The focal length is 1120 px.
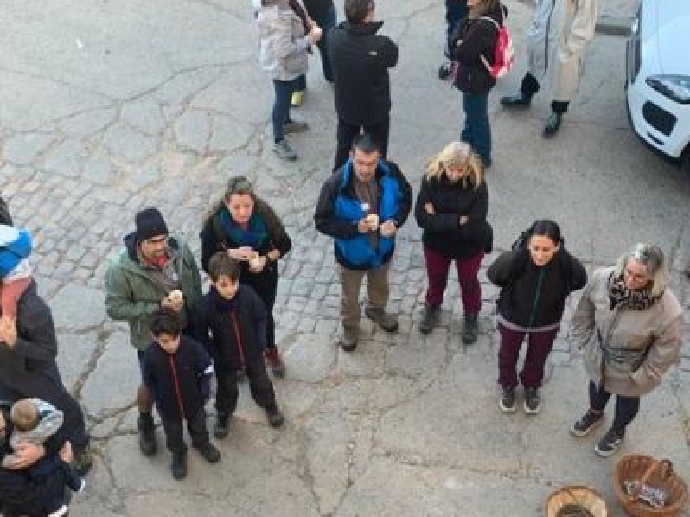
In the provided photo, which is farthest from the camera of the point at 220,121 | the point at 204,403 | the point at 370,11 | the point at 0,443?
the point at 220,121

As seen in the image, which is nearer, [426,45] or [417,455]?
[417,455]

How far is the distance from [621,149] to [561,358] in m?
2.24

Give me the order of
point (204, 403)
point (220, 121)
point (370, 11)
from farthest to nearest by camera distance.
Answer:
point (220, 121), point (370, 11), point (204, 403)

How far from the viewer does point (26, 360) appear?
6.15 m

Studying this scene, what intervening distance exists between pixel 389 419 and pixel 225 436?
3.31ft

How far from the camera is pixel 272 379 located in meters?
7.16

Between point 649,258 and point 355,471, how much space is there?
2.15 m

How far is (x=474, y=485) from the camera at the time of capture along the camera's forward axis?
6.47 m

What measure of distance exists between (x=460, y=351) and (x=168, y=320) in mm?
2246

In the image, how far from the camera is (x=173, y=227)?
8176 millimetres

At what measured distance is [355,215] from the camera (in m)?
6.74

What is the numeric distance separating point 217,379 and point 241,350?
391 millimetres

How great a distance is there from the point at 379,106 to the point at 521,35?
2510mm

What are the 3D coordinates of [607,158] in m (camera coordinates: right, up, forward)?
(2.02, 0.77, 8.62)

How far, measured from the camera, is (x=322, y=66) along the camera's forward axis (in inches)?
376

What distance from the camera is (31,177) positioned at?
8.67m

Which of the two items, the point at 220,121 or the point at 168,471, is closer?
the point at 168,471

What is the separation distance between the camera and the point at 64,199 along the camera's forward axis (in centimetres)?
847

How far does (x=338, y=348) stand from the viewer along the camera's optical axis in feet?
24.1

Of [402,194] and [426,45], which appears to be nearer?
[402,194]

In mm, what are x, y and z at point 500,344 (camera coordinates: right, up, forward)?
(932, -519, 6682)

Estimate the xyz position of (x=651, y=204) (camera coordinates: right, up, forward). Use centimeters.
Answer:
(225, 39, 822)
